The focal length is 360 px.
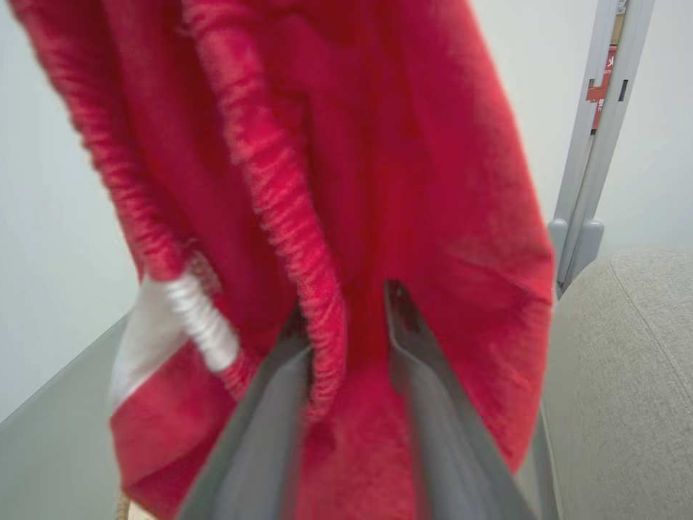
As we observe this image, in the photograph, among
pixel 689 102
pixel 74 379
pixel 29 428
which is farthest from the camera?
pixel 74 379

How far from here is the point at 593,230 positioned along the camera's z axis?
0.71 metres

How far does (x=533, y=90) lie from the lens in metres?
0.63

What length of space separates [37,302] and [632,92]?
1.12 metres

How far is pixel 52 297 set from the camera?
64.8 centimetres

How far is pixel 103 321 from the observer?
75.8cm

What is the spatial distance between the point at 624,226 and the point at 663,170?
0.12 meters

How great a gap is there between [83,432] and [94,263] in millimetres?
332

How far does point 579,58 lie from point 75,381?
1182mm

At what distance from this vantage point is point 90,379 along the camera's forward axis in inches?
30.11

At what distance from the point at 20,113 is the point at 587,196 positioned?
104.1 centimetres

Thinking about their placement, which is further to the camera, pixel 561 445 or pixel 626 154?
pixel 626 154

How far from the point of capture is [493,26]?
1.953 ft

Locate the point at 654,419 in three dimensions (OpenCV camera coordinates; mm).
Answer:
(239, 124, 268)

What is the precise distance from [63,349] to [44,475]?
22.1cm

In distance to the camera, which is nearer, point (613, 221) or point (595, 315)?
point (595, 315)

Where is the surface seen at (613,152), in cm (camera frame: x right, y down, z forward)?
(49.2, -19.8, 64.4)

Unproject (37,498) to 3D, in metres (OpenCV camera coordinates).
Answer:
(-0.508, 0.394, 0.548)

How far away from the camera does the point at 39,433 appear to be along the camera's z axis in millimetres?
653

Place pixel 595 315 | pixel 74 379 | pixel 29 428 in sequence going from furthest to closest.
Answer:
pixel 74 379, pixel 29 428, pixel 595 315

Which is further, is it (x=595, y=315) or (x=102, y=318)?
(x=102, y=318)

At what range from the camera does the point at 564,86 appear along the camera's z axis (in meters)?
0.61

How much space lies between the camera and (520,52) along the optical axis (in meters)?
0.60
